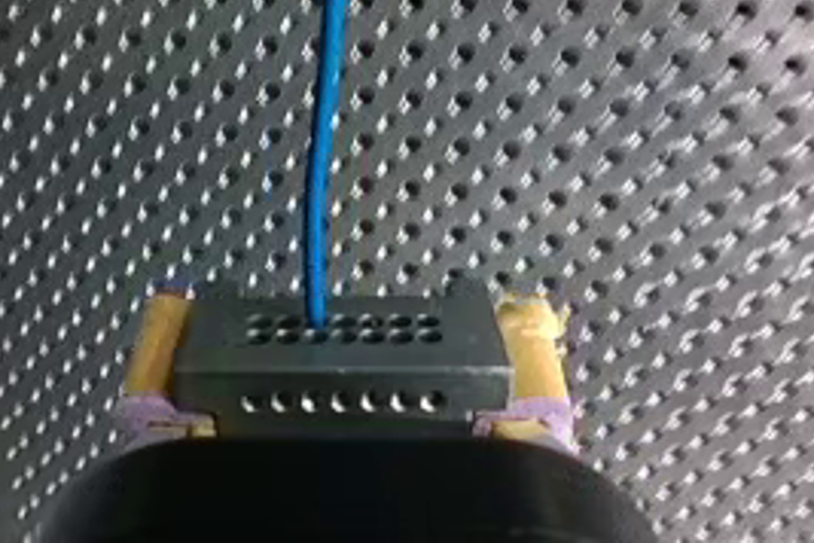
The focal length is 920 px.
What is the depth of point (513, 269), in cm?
39.4
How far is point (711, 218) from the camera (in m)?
0.367
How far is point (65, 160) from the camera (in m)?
0.421
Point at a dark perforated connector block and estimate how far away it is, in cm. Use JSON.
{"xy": [382, 373], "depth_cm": 10.9}
